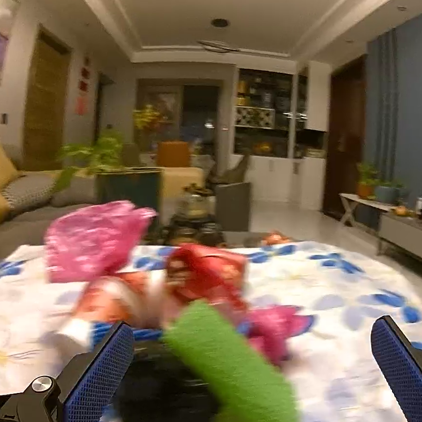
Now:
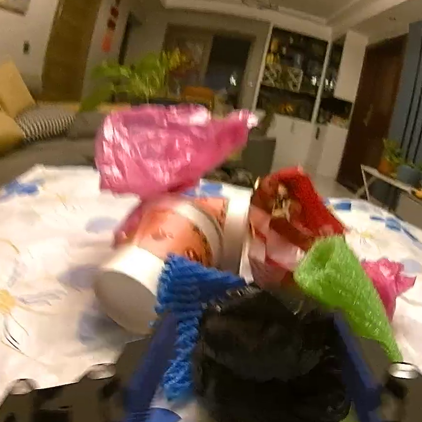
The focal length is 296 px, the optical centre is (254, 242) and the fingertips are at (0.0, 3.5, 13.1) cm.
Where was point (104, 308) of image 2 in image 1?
[65, 359]
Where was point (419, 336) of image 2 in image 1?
[319, 367]
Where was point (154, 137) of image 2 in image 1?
[84, 234]
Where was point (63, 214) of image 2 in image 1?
[40, 290]
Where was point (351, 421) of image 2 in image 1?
out of view
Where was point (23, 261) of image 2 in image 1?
[10, 330]
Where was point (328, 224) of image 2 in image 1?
[217, 282]
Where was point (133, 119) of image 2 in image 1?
[69, 221]
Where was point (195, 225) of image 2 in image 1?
[117, 297]
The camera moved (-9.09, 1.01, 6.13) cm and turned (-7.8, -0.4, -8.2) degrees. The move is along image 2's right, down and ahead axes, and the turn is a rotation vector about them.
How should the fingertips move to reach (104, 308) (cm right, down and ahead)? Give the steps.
In image 1: (65, 359)
Lens distortion: too large to triangulate
Depth: about 17.1 cm
Right of the camera: about -9.8 cm
Down from the camera: about 4.3 cm
From the fingertips = (right, down, depth) - fingertips = (-9.8, 4.3, 17.1) - (0.0, 3.5, 13.1) = (-9.8, 0.8, 4.0) cm
Between the fingers? no
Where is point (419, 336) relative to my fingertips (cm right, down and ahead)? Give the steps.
In image 1: (319, 367)
Lens distortion: too large to triangulate
Depth: about 21.3 cm
Right of the camera: about 13.9 cm
Down from the camera: about 7.9 cm
From the fingertips = (right, down, depth) - fingertips = (13.9, 7.9, 21.3) - (0.0, 3.5, 13.1) = (13.9, 4.4, 8.2) cm
Between the fingers? no
